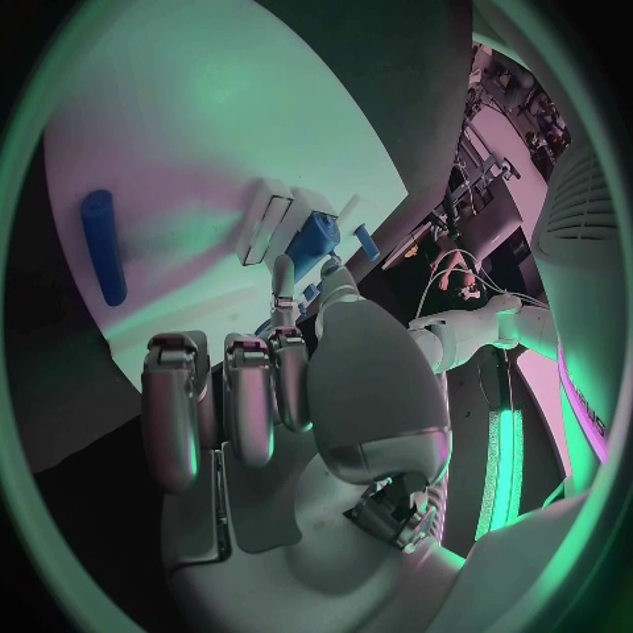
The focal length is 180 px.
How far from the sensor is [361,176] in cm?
14.9

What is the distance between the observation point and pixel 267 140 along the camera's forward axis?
0.075 m

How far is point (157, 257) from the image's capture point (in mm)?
81

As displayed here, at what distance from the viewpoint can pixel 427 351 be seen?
31.1cm

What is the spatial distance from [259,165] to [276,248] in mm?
58

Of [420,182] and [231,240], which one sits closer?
[231,240]

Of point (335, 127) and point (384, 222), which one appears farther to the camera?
point (384, 222)

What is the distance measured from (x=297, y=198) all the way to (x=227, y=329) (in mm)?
186

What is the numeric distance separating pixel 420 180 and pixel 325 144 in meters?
0.256

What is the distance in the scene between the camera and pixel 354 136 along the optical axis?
103 mm

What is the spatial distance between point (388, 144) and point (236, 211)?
5.81 inches

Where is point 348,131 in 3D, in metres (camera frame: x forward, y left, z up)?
(0.097, -0.026, 0.104)

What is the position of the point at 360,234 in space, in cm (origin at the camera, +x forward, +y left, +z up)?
(22.7, -6.7, 8.9)

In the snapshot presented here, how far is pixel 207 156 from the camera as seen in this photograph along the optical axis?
0.204ft

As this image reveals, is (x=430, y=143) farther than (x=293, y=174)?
Yes

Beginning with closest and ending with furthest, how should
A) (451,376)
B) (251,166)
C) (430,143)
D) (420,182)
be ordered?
(251,166)
(430,143)
(420,182)
(451,376)

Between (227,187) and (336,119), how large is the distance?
0.248 feet

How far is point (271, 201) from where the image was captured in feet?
0.315

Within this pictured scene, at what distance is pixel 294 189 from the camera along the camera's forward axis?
11.6 centimetres

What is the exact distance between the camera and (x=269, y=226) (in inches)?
4.49

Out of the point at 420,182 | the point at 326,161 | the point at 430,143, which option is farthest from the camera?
the point at 420,182

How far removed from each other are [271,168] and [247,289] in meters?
0.118

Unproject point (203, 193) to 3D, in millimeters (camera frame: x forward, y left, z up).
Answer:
(76, 57, 52)
